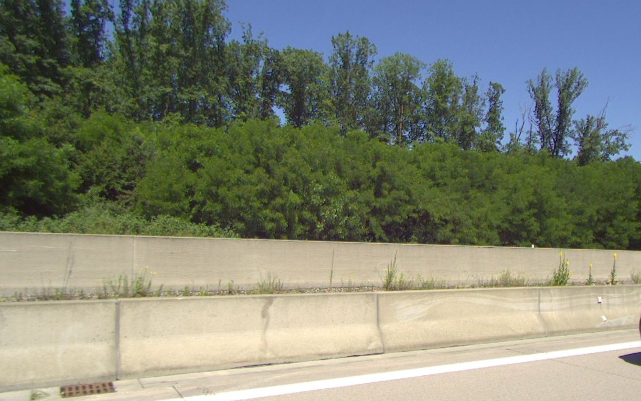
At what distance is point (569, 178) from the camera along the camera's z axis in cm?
4556

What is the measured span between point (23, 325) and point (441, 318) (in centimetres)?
564

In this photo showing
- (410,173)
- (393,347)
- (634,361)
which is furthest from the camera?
(410,173)

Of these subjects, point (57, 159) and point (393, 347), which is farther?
point (57, 159)

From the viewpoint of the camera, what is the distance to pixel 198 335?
620 cm

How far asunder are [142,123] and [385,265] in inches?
1628

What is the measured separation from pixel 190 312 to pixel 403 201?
3058cm

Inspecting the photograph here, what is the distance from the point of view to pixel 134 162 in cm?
3671

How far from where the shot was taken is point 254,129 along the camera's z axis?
34535 millimetres

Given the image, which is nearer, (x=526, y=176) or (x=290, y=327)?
(x=290, y=327)

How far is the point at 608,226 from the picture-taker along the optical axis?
46318 millimetres

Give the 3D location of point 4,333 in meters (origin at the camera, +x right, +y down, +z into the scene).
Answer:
(-3.20, 1.31, 5.35)

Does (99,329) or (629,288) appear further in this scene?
(99,329)

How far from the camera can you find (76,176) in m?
36.7

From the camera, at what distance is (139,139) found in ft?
126

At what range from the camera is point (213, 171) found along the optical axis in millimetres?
32415

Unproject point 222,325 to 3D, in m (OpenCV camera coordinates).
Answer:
(-1.21, 1.48, 6.38)

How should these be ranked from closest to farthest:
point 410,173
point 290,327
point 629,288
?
point 629,288, point 290,327, point 410,173

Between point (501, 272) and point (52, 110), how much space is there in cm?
3464

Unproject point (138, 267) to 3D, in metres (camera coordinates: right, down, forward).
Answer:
(-2.82, 1.01, 8.16)

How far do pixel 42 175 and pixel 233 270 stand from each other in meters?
25.4

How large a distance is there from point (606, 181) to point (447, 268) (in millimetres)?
43491

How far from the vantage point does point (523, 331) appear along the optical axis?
339 inches
